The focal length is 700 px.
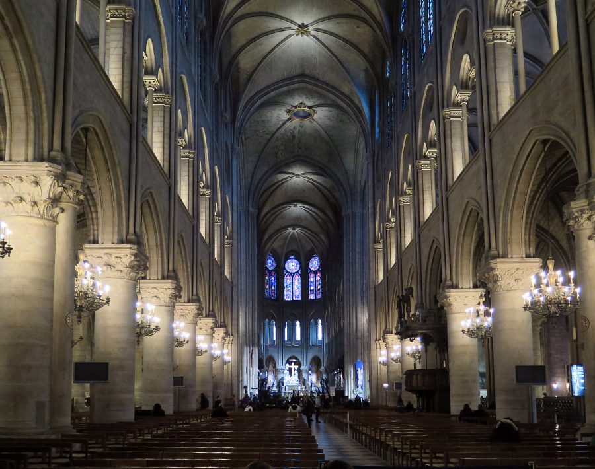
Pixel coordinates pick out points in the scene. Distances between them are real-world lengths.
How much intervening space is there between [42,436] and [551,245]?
2841cm

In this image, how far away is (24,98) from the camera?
11891mm

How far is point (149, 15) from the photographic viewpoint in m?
21.8

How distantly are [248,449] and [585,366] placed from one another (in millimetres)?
7009

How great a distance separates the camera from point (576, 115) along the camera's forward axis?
13344mm

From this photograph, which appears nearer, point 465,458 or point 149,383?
point 465,458

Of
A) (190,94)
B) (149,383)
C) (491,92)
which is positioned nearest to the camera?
(491,92)

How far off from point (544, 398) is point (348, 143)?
2909 cm

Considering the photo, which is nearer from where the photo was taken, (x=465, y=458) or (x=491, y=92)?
(x=465, y=458)

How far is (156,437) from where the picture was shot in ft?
40.0

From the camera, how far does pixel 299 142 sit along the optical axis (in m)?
56.0

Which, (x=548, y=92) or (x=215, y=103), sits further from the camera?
(x=215, y=103)

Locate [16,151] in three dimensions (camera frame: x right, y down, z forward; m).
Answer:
(-4.80, -1.41, 11.89)

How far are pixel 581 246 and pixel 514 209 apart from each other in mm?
5219

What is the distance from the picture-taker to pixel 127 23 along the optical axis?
1870cm

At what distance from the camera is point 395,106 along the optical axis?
36125 millimetres

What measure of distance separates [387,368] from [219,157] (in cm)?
1536

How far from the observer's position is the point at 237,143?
47.2 meters

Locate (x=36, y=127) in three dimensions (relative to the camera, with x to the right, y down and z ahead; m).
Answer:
(-4.49, -1.84, 12.01)

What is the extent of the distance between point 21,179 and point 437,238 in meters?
17.6

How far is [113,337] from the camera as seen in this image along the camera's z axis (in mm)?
17625

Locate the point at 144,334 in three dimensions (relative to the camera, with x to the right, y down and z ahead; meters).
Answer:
(-4.61, 3.01, 20.98)

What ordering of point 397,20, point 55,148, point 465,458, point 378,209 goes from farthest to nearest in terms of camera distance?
point 378,209 > point 397,20 > point 55,148 > point 465,458
